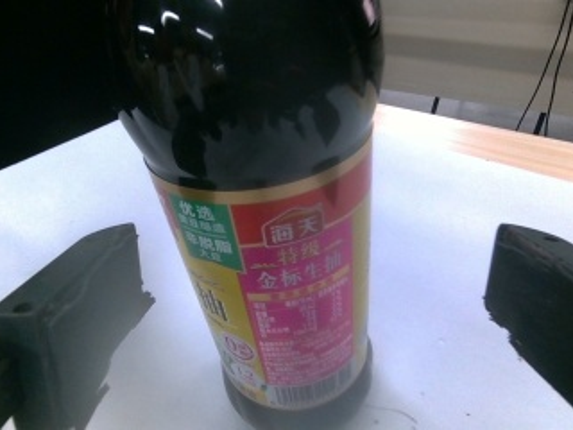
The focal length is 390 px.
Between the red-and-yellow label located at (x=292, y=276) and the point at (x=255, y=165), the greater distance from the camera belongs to the red-and-yellow label located at (x=292, y=276).
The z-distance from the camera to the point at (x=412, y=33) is 52.5 inches.
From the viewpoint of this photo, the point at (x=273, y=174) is 3.1 inches away.
